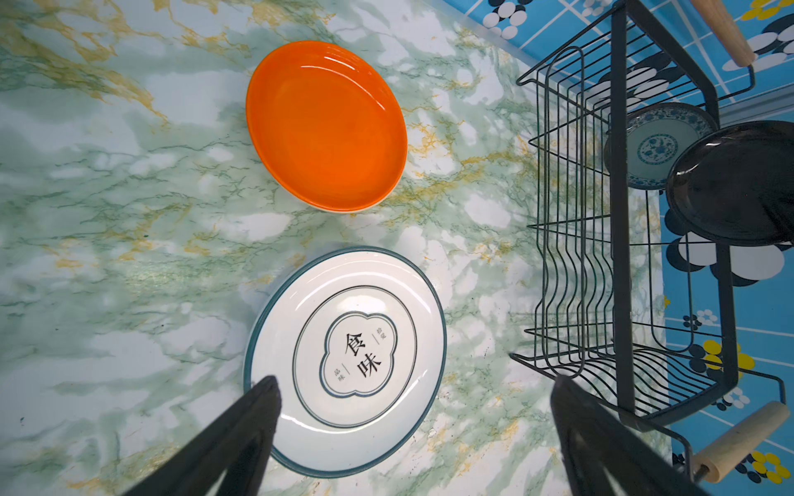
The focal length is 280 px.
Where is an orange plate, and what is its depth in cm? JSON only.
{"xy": [326, 125], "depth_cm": 28.3}
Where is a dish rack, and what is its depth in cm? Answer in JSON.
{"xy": [599, 329], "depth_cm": 51.1}
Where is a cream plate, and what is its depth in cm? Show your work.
Location: (348, 339)
Edges: (308, 263), (388, 455)
Span in pixels = √((388 - 308)² + (455 - 263)²) = 208 px
Actual span ≈ 18.0 cm
Distance from the camera = focal length · actual span / span in pixels = 280 · 18.0 / 208 = 24.2 cm
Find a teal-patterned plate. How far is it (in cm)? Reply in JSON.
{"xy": [666, 126], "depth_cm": 49.5}
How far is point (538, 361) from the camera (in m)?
0.423
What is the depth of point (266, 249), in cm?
25.5
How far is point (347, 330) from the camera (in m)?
0.255
